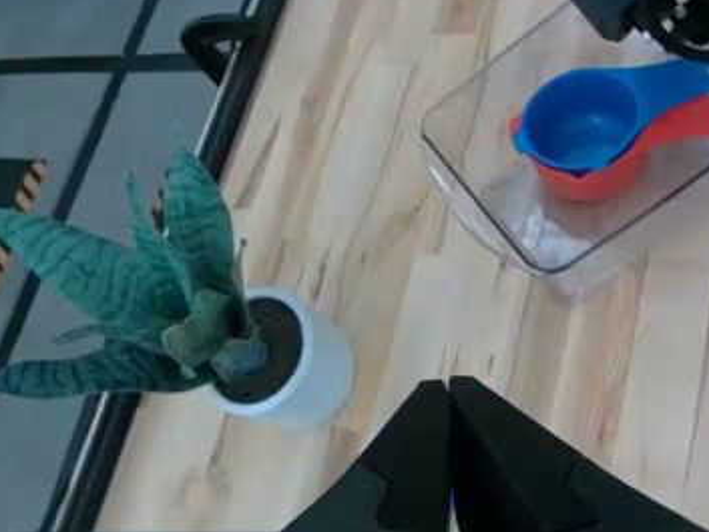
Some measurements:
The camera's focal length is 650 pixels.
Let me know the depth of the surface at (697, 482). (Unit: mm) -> 383 millimetres from the camera.
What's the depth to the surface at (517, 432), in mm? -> Depth: 80 millimetres.
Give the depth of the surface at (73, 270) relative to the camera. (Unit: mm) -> Somewhere near 399 millimetres.
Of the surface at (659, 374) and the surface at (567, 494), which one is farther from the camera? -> The surface at (659, 374) sits farther back.
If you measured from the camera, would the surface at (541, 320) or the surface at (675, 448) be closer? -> That would be the surface at (675, 448).
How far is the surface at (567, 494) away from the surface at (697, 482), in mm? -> They're about 387 millimetres apart.
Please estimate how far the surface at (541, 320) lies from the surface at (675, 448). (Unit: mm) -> That's roughly 122 millimetres.
